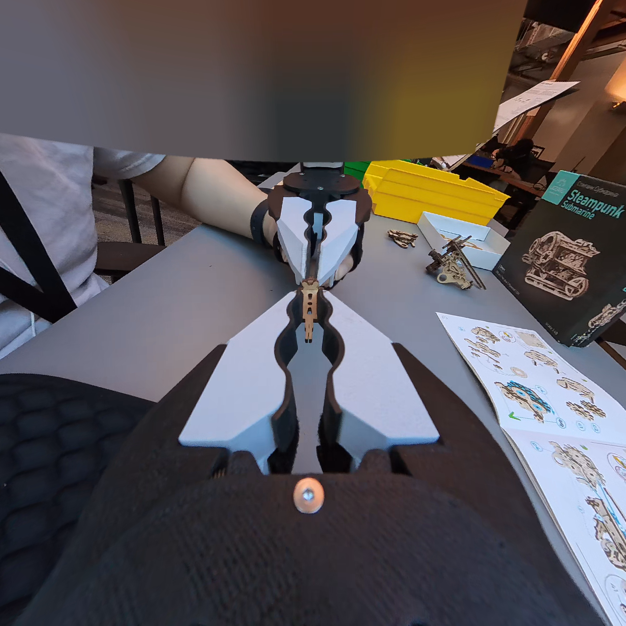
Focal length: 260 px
straight-line distance the part-built model at (x=452, y=267) to the strip at (x=309, y=315):
332mm.
farther one between the strip at (x=309, y=315) and the kit box at (x=569, y=260):
The kit box.
the part-built model at (x=452, y=267) distance from viewpoint:
392mm.
depth to the spot at pixel (x=591, y=78):
4919mm.
distance camera to the spot at pixel (x=529, y=478):
185mm.
range to the spot at pixel (x=427, y=341):
283mm.
